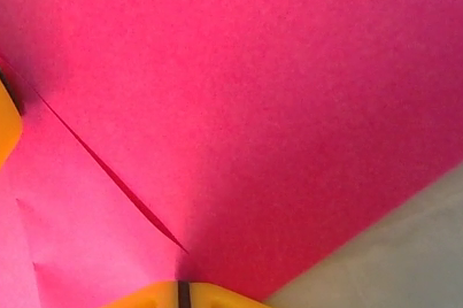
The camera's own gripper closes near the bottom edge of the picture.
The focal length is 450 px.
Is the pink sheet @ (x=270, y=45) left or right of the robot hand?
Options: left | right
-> right
